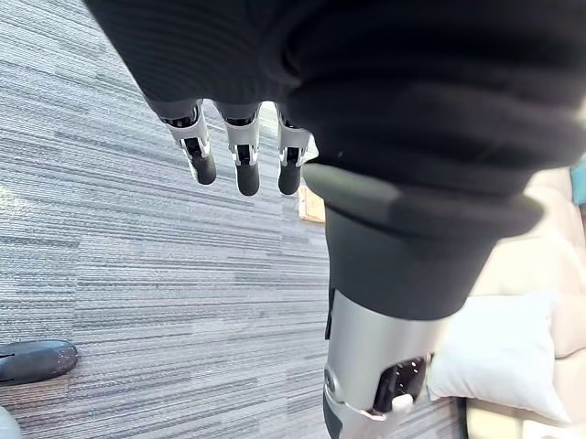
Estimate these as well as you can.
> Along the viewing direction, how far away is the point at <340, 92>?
5.3 cm
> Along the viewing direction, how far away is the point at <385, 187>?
5.1 cm
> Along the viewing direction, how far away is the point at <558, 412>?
94.0 cm
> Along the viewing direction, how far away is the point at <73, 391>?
49.0 cm
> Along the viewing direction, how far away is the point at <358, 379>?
6.5 cm
